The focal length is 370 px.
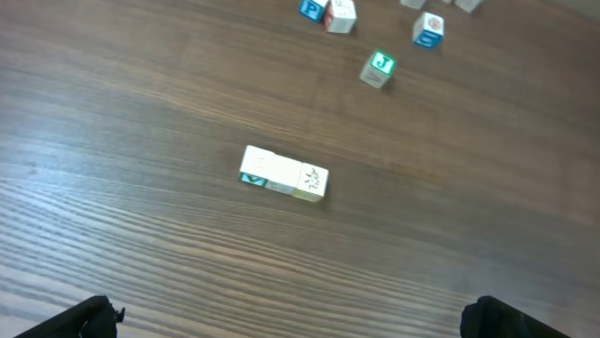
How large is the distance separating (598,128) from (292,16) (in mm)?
497

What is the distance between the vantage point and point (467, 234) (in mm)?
449

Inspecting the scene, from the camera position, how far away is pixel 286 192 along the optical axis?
401 millimetres

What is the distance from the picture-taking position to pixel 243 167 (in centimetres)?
37.5

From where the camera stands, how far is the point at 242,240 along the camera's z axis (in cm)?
37.9

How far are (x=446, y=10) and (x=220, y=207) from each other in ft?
1.490

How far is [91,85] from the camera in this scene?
39.4cm

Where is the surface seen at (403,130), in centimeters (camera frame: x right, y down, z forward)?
(13.2, -4.8, 47.6)

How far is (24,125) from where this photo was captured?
1.191 feet

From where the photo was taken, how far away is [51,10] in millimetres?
412

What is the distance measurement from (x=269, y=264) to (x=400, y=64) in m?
0.323

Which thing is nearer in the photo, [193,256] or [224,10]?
[193,256]

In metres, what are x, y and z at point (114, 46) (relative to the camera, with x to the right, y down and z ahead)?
(-0.207, -0.137, 0.415)

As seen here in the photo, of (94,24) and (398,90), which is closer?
(94,24)

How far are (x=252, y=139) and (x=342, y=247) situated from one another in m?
0.156

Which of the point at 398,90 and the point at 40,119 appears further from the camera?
the point at 398,90

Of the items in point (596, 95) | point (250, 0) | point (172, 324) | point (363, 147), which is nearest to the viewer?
point (172, 324)

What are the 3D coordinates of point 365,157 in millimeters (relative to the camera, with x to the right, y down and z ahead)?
(79, -14, 449)

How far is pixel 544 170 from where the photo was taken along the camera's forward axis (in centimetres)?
51.5

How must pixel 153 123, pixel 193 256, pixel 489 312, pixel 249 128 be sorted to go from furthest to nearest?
1. pixel 249 128
2. pixel 153 123
3. pixel 193 256
4. pixel 489 312

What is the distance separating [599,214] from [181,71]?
0.589m

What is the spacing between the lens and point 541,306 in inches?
17.39

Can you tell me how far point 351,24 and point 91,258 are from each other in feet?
1.333
